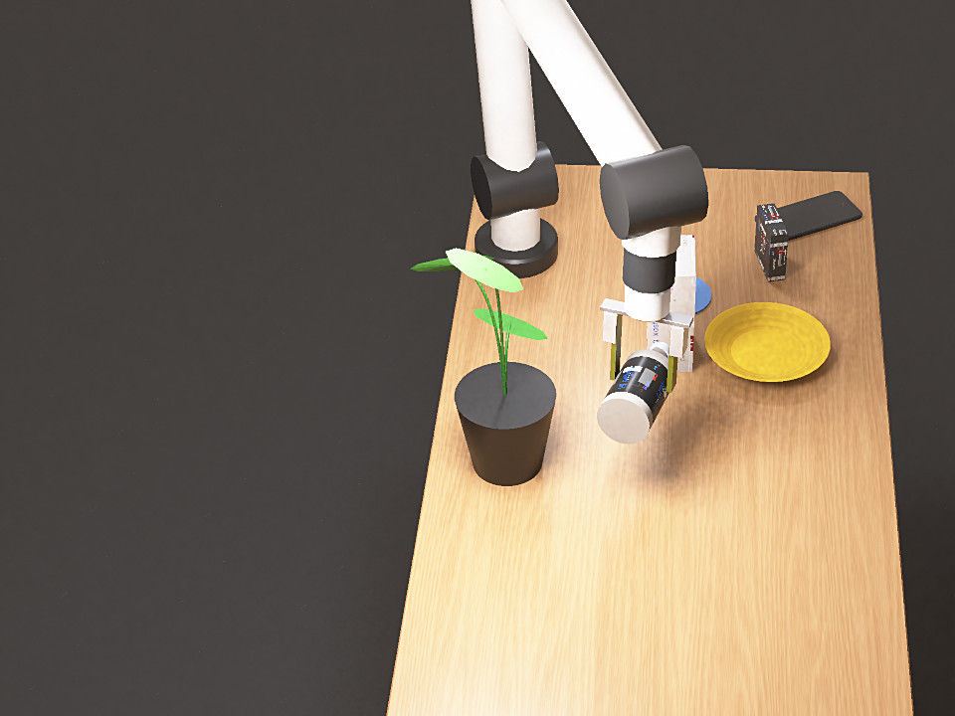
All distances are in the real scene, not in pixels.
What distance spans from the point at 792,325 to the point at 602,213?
0.39 meters

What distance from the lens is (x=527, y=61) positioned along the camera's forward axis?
9.451ft

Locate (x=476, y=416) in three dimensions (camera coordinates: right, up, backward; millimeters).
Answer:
(-2, -75, -2618)

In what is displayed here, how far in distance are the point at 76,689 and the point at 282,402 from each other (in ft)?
2.48

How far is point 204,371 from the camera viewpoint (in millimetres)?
3937

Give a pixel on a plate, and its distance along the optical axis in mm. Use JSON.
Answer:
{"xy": [767, 341], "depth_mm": 2890}

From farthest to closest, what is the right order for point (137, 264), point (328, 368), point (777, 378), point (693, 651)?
point (137, 264) → point (328, 368) → point (777, 378) → point (693, 651)

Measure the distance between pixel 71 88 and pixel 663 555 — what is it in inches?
102.49

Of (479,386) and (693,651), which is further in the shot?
(479,386)

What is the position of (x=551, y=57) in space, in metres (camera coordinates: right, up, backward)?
(0.094, 0.384, -2.603)

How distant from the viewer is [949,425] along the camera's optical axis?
3744 millimetres

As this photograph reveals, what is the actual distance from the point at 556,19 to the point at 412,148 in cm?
188.3

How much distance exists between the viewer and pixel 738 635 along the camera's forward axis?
2475mm

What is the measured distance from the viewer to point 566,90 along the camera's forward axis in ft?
8.44

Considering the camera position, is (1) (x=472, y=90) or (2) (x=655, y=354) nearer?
(2) (x=655, y=354)

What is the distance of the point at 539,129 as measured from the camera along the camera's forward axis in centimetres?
453.2

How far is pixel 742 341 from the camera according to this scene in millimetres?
2892

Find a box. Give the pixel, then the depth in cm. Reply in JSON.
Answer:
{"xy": [771, 242], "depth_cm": 295.3}

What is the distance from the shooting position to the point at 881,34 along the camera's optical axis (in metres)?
4.79
